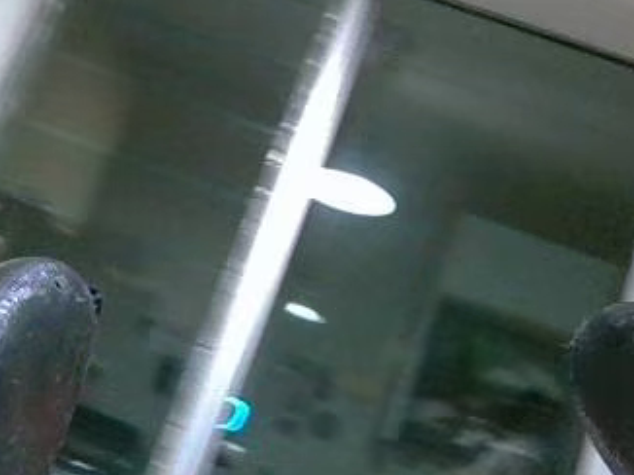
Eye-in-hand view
Depth of the spot at [24, 380] from the viewer?
A. 15 centimetres
B. 8 centimetres
Answer:
B. 8 centimetres
I want to know how far the spot at [16, 353] is from the camera.
A. 5 centimetres
B. 8 centimetres
C. 3 centimetres
Answer:
B. 8 centimetres
Q: distance between the spot at [24, 380] and the spot at [599, 353]?
A. 7 centimetres
B. 4 centimetres
Answer:
A. 7 centimetres
So how far away from us is the spot at [0, 448] in this picture?
A. 7 centimetres
B. 14 centimetres
Answer:
A. 7 centimetres
Is the spot at [279, 255] nearer to the point the photo was taken from than the spot at [599, 353]?
A. No
B. Yes
Answer:
A. No
Nearer to camera: the spot at [26, 351], or the spot at [236, 345]?
A. the spot at [26, 351]
B. the spot at [236, 345]
Answer:
A. the spot at [26, 351]
